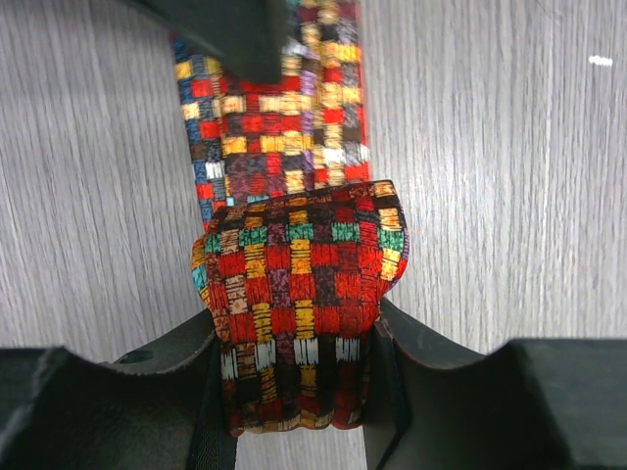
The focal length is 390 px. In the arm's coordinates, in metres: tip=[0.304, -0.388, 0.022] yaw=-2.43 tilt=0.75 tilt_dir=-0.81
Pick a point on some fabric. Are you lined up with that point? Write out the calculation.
Fabric: pixel (295, 269)
Spot straight below the gripper: (305, 284)
Offset right in the image ≈ 0.000 m
Offset up in the image ≈ 0.017 m
Image right, in the arm's axes = (cos(yaw), sin(yaw)) = (cos(-2.43), sin(-2.43)) = (-0.757, -0.653)
Image up, in the arm's axes = (-sin(yaw), cos(yaw)) = (0.653, -0.757)
Move = offset right × image right + offset up × image up = 0.000 × (-0.757, -0.653) + 0.017 × (0.653, -0.757) = (0.011, -0.013) m
Target = tip + move = (0.304, -0.388) + (0.011, -0.013) = (0.315, -0.401) m
Length of the move = √(0.011² + (-0.013)²) = 0.017 m
Lined up (within 0.02 m)? 0.017 < 0.02, so yes
